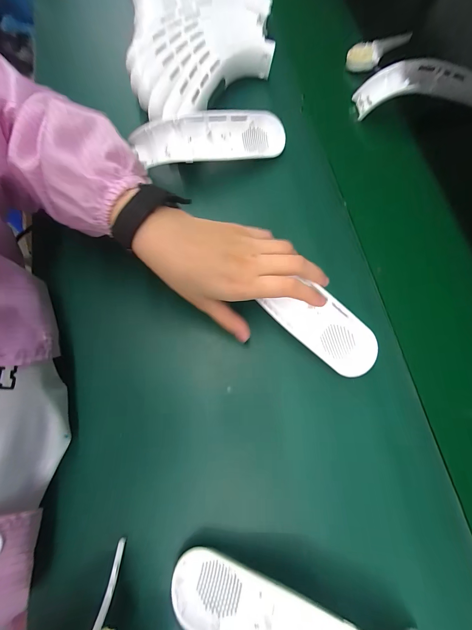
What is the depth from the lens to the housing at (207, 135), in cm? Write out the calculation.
Edges: (129, 143), (284, 130)
True span across the line of sight ~ 19.2 cm
Span in the image = sqrt((284 - 129)**2 + (143 - 130)**2) = 156 px
Focal length ~ 280 px
Depth = focal length * true span / span in the image = 280 * 19.2 / 156 = 34.5 cm
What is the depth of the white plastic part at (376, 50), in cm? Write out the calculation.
Edges: (346, 53), (409, 40)
True span across the line of sight ~ 9.8 cm
Span in the image = sqrt((409 - 346)**2 + (53 - 40)**2) = 64 px
Depth = focal length * true span / span in the image = 280 * 9.8 / 64 = 42.9 cm
